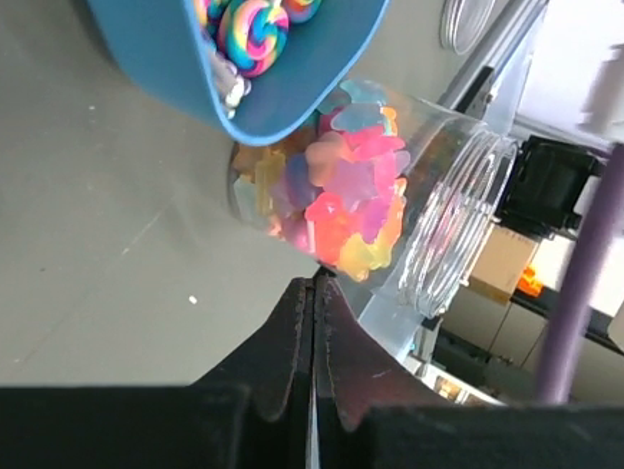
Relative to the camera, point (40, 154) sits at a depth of 152 mm.
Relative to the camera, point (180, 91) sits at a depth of 139 mm.
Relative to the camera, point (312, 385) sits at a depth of 81 mm.
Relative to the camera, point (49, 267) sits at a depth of 174 mm.
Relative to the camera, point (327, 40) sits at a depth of 190 mm.
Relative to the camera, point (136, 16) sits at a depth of 126 mm.
